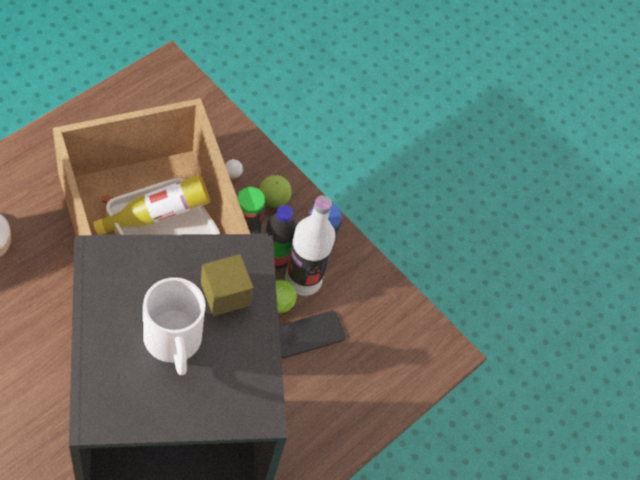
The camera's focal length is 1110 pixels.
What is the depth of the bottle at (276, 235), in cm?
210.5
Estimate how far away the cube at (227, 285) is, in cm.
152.4
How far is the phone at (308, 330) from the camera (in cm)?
228.9
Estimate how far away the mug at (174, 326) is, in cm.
149.8
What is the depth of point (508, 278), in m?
3.40
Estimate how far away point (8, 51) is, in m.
3.57
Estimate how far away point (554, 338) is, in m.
3.32
